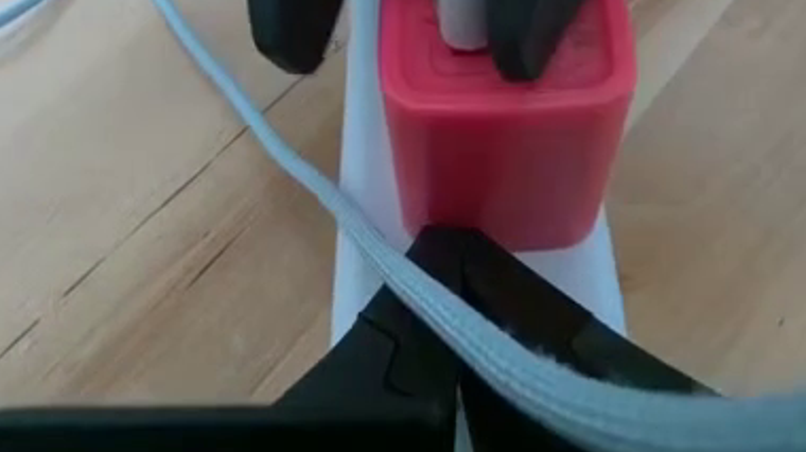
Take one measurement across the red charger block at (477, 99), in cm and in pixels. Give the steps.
Real span ≈ 3.2 cm
Endpoints: (381, 90), (626, 113)
Span in pixels = sqrt((626 - 381)^2 + (113 - 90)^2) = 246 px
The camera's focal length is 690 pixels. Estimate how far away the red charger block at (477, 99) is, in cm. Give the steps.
Depth = focal length * real span / span in pixels = 690 * 3.2 / 246 = 9.0 cm
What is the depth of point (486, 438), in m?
0.082
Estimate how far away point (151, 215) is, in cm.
17.1
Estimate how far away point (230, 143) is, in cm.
18.0
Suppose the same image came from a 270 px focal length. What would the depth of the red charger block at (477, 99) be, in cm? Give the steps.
Depth = focal length * real span / span in pixels = 270 * 3.2 / 246 = 3.5 cm
